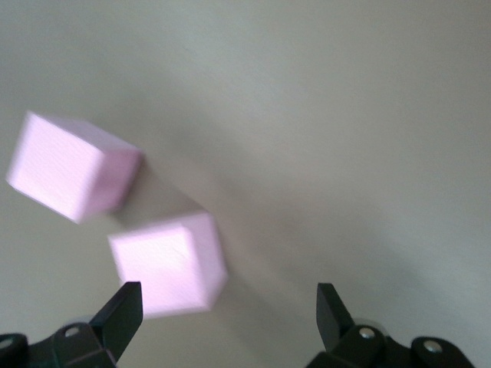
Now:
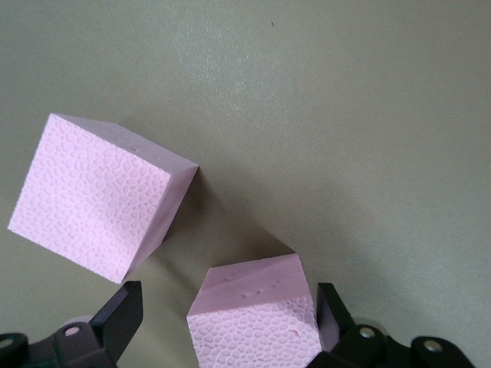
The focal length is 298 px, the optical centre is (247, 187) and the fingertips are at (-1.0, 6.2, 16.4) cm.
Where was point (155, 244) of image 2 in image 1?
[108, 202]
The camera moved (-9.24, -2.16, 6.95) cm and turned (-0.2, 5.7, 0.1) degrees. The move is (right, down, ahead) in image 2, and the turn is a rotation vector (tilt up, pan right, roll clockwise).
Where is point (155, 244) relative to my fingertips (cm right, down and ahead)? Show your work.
Match in image 1: (108, 202)
Lens distortion: small
Corrected for the turn = (108, 202) rotated by (0.2, -5.7, -0.1) degrees = (70, 202)
Parallax in x = 70 - 155 = -85 px
Pixels from centre = 70 - 247 = -177 px
Depth = (focal length · move right - pixels from centre · move ahead) / parallax = (298 · (-9.24) - (-177) · 6.95) / (-85) = (-2753.52 - (-1230.15)) / (-85) = -1523.37 / (-85) = 17.9 cm
Right of the camera = (x - centre x) · depth / focal length = (155 - 247) · 17.9 / 298 = -5.5 cm
Down from the camera = (y - centre y) · depth / focal length = (244 - 187) · 17.9 / 298 = 3.4 cm
From the fingertips = (right, down, depth) - fingertips = (-5.5, 3.4, 17.9) - (-1.0, 6.2, 16.4) = (-4.5, -2.8, 1.5) cm
Between the fingers? no
